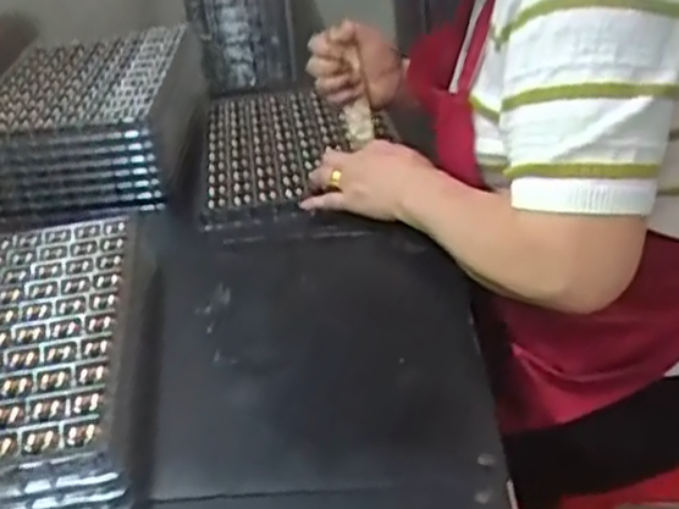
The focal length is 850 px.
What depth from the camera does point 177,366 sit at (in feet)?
2.298

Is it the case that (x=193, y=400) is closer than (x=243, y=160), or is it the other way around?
(x=193, y=400)

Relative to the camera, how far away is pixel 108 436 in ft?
1.861

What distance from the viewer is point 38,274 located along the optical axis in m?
0.744

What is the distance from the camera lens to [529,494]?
811 millimetres

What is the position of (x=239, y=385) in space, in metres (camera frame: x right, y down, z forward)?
(-0.078, 0.102, 0.656)

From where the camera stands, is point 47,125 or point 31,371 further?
point 47,125

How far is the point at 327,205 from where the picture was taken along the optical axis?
89.1 cm

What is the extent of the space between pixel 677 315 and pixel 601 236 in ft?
0.504

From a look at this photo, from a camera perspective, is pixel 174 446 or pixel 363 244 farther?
pixel 363 244

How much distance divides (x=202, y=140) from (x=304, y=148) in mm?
143

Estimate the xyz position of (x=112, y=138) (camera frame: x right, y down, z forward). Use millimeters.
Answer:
(-263, -135, 967)

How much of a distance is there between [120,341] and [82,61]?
0.647m

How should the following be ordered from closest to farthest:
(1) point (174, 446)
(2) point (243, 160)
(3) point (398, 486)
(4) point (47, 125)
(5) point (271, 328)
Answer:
(3) point (398, 486)
(1) point (174, 446)
(5) point (271, 328)
(4) point (47, 125)
(2) point (243, 160)

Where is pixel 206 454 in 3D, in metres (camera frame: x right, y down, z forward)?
(-0.096, 0.145, 0.607)

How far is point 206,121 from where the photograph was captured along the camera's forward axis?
1.182 meters

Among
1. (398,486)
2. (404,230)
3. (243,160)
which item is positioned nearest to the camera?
(398,486)

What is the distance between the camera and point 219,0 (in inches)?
100.09

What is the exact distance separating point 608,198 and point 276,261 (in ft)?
1.143

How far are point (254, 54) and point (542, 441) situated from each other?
6.712 ft

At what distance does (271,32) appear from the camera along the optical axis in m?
2.558

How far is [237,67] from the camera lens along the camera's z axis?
2615 mm

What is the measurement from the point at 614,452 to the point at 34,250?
0.569m
